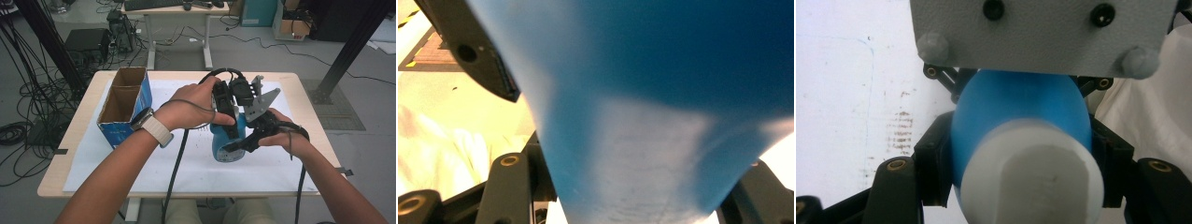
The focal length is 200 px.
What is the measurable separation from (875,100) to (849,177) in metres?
0.140

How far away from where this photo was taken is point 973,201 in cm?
6.2

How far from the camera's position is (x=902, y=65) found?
0.338m

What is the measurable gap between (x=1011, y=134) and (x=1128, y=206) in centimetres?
5.3

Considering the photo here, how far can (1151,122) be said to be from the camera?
343 millimetres

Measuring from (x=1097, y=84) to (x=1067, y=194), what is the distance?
0.074 m

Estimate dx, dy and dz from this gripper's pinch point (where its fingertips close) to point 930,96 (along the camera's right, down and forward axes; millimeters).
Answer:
(-115, -34, 223)

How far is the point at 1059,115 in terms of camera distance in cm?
7.4

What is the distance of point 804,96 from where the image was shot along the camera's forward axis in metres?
0.343

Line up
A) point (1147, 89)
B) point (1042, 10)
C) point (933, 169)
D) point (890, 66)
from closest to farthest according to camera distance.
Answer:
point (1042, 10)
point (933, 169)
point (890, 66)
point (1147, 89)

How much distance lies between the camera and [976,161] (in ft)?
0.203

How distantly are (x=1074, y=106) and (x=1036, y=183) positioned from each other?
0.038 meters

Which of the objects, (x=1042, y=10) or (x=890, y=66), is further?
(x=890, y=66)

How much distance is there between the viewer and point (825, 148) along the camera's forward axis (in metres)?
0.343

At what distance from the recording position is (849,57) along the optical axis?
0.340 m

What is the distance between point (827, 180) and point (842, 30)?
10.14 inches

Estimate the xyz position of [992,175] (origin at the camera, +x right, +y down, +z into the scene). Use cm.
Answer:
(0.0, 1.8, 5.9)

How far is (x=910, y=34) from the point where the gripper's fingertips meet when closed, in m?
0.303

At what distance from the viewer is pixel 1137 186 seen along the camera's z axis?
0.068 meters

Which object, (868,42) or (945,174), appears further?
(868,42)

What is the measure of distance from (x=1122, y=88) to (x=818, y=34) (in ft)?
1.845

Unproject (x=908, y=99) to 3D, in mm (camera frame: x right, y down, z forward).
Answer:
(-143, -22, 338)

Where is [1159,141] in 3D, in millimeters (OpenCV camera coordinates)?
(269, 47, 326)

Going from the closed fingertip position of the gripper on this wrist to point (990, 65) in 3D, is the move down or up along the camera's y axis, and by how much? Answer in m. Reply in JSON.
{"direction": "up", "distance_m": 0.020}

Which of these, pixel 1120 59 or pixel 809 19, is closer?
pixel 1120 59

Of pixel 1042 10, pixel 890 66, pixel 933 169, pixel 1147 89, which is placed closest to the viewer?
pixel 1042 10

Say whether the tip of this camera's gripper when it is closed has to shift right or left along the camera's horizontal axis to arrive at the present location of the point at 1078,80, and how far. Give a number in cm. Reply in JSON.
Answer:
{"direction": "right", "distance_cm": 3.5}
